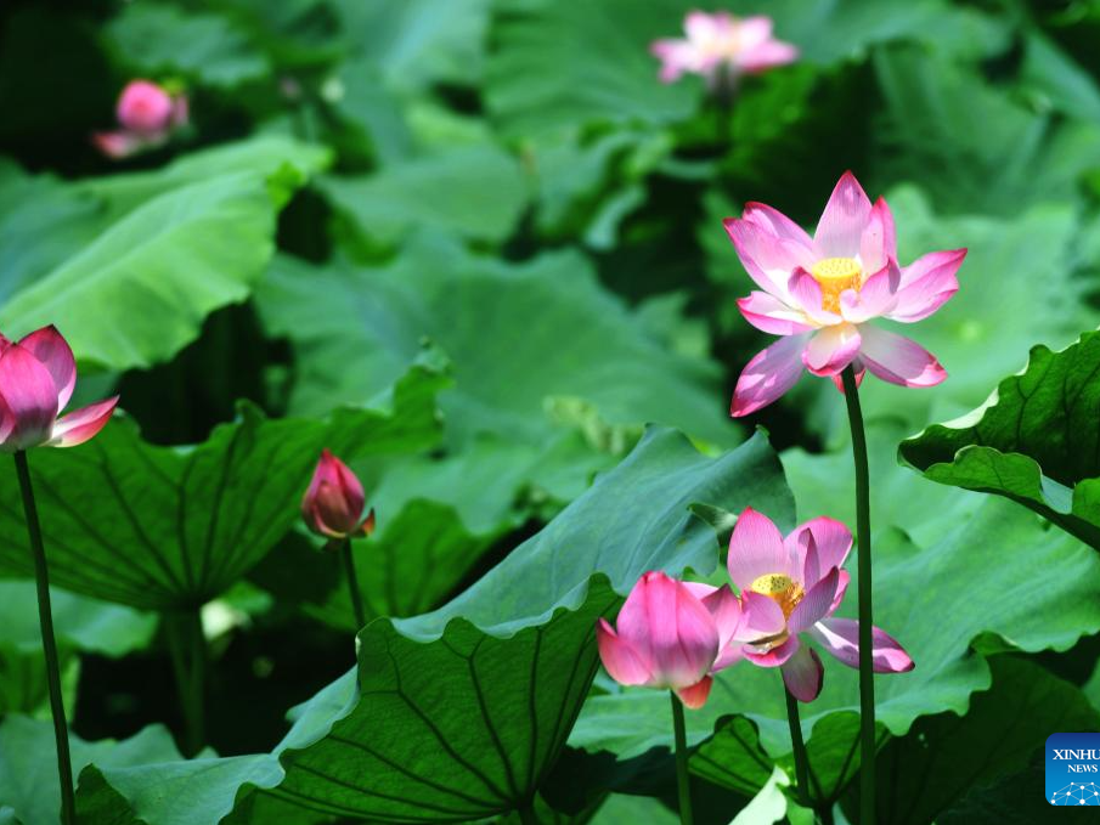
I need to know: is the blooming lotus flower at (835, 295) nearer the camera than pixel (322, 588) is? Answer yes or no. yes
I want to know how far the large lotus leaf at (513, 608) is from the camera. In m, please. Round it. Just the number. 2.19
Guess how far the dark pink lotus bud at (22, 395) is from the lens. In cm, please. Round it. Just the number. 198
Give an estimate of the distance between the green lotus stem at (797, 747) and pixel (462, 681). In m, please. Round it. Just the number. 0.28
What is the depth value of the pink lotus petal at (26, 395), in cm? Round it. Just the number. 199
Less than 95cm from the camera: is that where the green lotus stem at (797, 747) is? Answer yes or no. no
